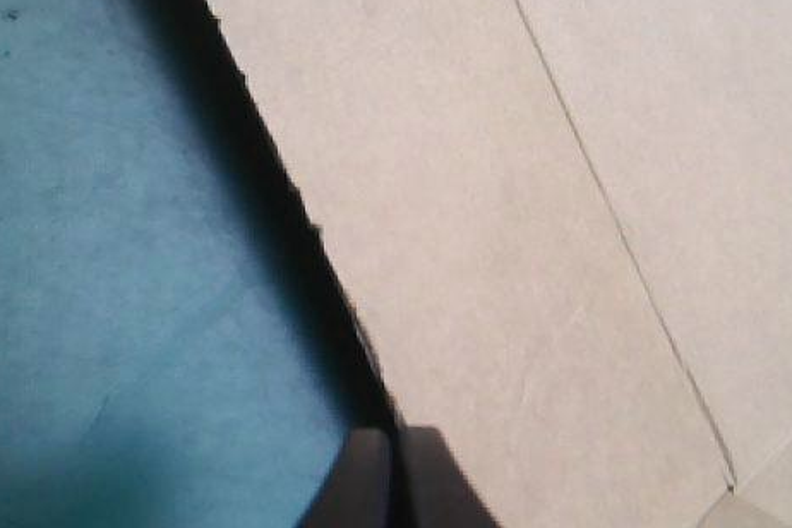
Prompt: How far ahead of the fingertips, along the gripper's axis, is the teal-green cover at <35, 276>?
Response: About 6.8 cm

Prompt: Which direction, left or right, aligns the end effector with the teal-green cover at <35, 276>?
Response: Left

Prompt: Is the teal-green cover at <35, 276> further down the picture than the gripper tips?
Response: No

